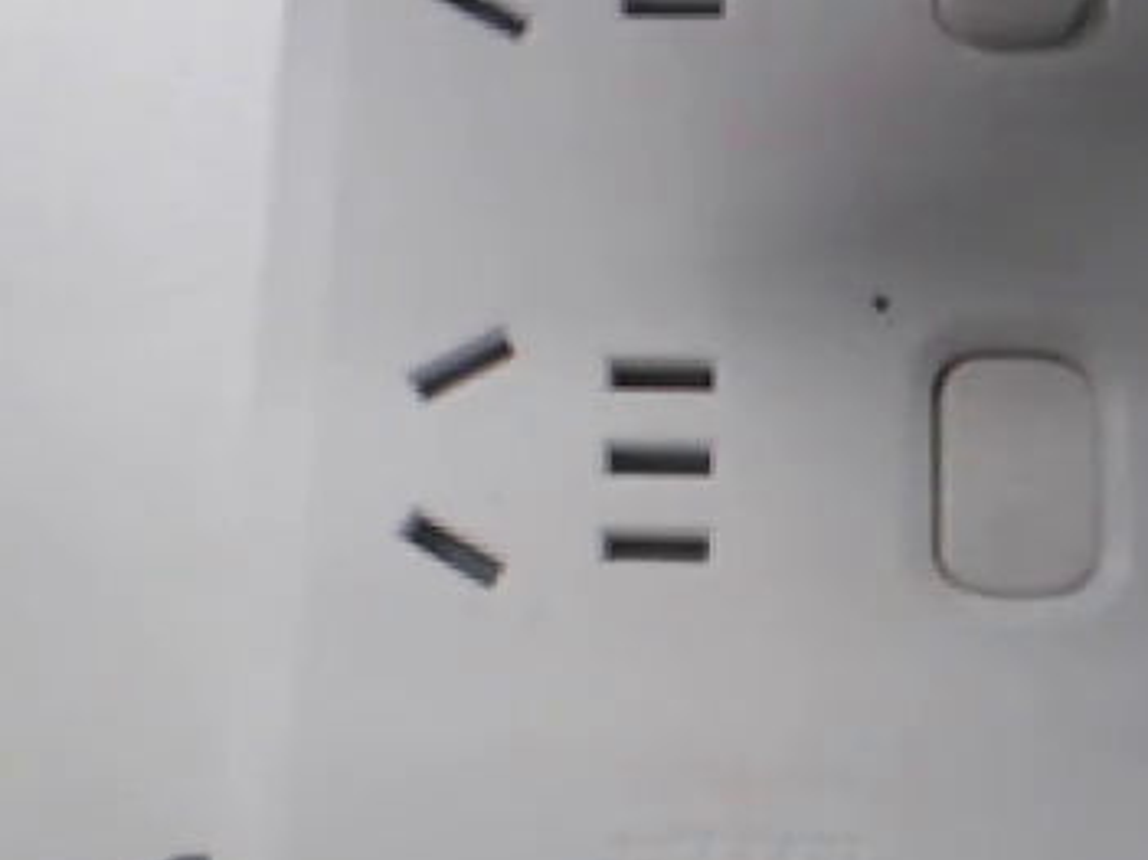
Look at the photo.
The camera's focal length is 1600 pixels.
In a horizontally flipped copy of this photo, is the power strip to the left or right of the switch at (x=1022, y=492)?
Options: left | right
right

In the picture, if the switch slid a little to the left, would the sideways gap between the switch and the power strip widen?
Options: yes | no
no

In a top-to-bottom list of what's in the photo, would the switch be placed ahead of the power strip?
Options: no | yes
yes

